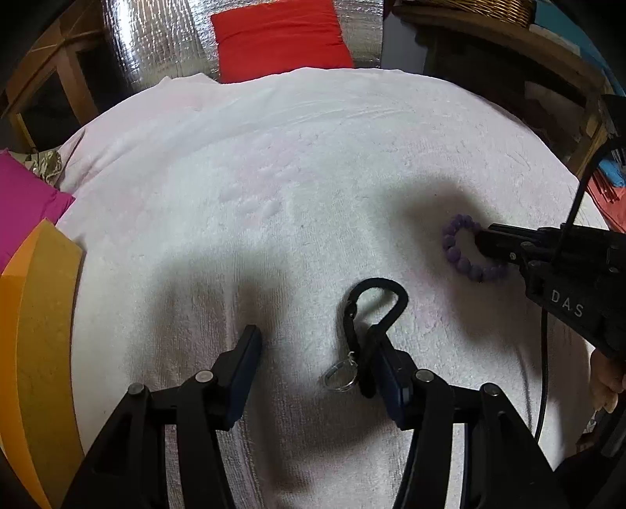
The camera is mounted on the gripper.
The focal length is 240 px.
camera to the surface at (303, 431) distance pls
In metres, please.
0.098 m
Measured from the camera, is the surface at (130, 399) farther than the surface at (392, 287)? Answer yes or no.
No
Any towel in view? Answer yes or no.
Yes
